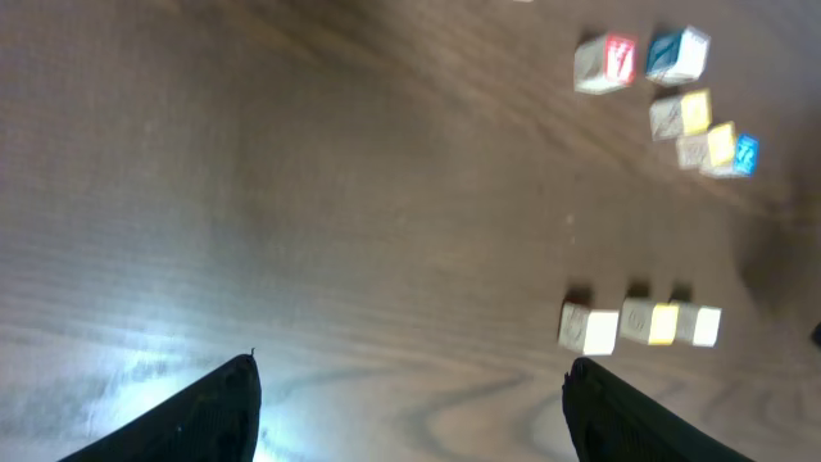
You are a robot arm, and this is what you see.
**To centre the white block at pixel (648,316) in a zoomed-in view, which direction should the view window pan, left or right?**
Right.

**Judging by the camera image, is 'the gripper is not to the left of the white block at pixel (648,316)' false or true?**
False.

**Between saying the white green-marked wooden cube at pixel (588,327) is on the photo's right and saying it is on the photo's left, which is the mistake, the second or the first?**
The second.

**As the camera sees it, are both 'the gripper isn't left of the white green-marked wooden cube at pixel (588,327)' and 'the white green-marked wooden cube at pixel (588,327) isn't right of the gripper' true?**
No.

